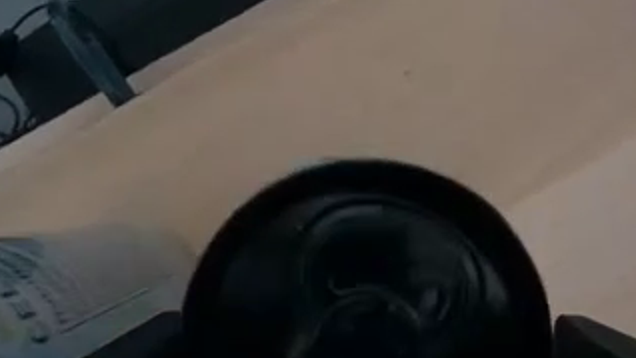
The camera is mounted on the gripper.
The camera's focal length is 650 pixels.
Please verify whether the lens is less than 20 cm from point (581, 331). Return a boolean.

true

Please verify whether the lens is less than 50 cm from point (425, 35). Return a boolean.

true

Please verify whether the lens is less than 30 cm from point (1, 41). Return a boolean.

false

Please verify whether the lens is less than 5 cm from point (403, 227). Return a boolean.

false

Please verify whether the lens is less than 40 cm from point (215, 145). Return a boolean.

true

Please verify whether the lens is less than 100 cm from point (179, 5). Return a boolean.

true

